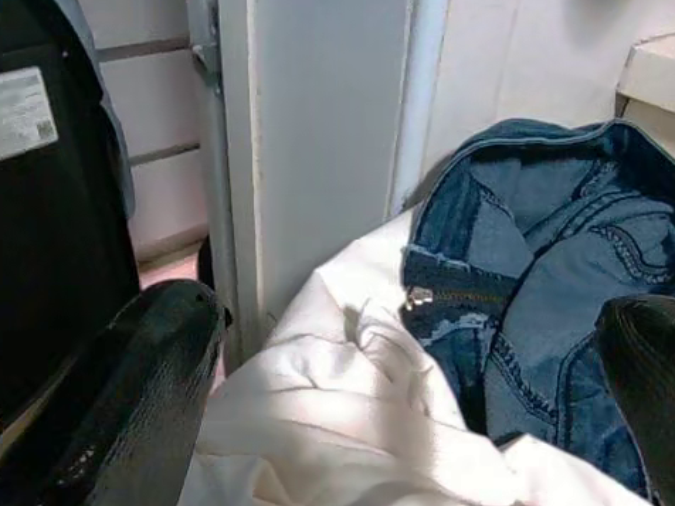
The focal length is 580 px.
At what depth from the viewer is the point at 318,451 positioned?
179 millimetres

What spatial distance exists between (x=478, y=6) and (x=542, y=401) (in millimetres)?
180

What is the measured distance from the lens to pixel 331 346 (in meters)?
0.23

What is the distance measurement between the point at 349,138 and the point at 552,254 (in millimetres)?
122

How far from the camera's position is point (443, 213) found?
275mm

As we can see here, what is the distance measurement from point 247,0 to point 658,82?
27.4 centimetres

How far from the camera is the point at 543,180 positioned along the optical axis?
0.29 metres

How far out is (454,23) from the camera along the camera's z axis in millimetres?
251

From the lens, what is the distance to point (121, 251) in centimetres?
47.5

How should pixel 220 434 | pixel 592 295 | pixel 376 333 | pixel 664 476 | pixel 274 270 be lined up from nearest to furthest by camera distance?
pixel 664 476, pixel 220 434, pixel 376 333, pixel 592 295, pixel 274 270

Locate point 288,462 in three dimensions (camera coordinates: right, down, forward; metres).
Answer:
(-0.015, 0.064, 0.174)

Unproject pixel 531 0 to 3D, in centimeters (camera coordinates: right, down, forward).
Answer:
(9.6, -12.6, 28.0)

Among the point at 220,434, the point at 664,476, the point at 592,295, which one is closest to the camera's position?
the point at 664,476

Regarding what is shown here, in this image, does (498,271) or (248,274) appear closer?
(498,271)

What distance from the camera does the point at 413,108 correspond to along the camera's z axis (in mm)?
266

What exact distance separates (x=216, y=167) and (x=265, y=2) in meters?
0.13

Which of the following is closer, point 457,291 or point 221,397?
point 221,397

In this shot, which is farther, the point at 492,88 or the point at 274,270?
the point at 274,270

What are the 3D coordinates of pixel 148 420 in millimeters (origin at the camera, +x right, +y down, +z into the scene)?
(-23, 20, 71)

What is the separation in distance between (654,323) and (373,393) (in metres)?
0.13

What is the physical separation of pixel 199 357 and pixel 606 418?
217mm

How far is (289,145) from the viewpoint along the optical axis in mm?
344

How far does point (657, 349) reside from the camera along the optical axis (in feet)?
0.27
